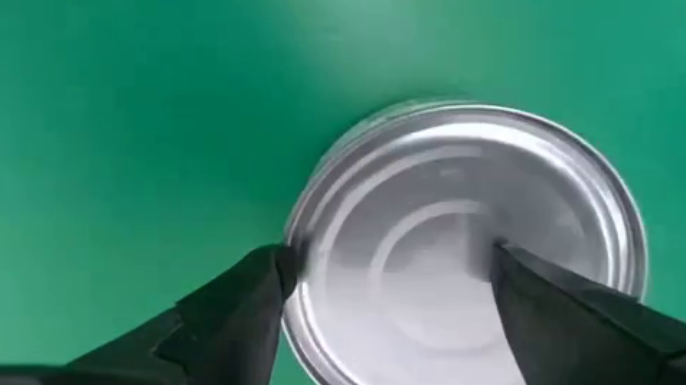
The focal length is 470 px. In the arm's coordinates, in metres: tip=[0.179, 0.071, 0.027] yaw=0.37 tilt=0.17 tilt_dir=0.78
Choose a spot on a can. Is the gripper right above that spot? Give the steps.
Can: at (467, 264)
Where the gripper would land: (388, 253)
Offset right in the image ≈ 0.020 m
Offset up in the image ≈ -0.004 m
Image right, in the arm's axes = (cos(yaw), sin(yaw)) = (cos(0.37), sin(0.37)) = (0.932, 0.362)
Image up, in the arm's axes = (-sin(yaw), cos(yaw)) = (-0.362, 0.932)
Move = offset right × image right + offset up × image up = 0.020 × (0.932, 0.362) + (-0.004) × (-0.362, 0.932) = (0.020, 0.004) m
Goal = tip + move = (0.179, 0.071) + (0.020, 0.004) = (0.199, 0.075) m
Distance to move = √(0.020² + 0.004²) = 0.02040 m
Lined up (within 0.02 m)? 0.02040 ≥ 0.02, so no
